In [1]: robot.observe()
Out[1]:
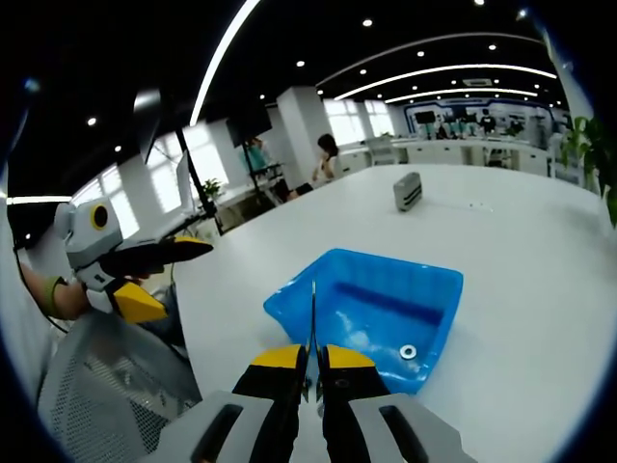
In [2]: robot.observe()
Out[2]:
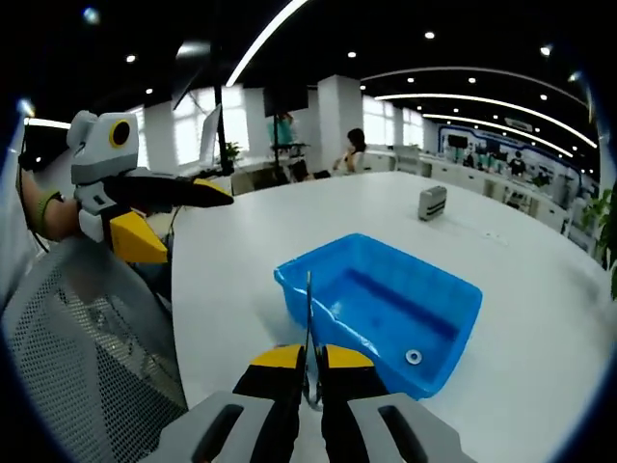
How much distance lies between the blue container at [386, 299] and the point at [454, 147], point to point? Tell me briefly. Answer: Just about 574.8 centimetres.
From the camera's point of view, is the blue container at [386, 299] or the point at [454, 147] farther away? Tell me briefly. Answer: the point at [454, 147]
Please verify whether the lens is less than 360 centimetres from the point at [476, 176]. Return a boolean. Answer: true
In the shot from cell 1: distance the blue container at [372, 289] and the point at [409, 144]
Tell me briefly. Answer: Estimated: 282.6 centimetres.
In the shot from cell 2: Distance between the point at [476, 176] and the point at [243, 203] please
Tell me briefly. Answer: Approximately 253.6 centimetres.
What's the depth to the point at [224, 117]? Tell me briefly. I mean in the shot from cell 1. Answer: Estimated at 352.2 centimetres.
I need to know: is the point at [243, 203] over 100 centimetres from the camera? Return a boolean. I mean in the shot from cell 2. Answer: false
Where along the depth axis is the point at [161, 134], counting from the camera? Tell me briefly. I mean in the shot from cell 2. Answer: 266.8 centimetres from the camera.
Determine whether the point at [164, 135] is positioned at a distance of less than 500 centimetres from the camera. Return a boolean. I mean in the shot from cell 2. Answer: true
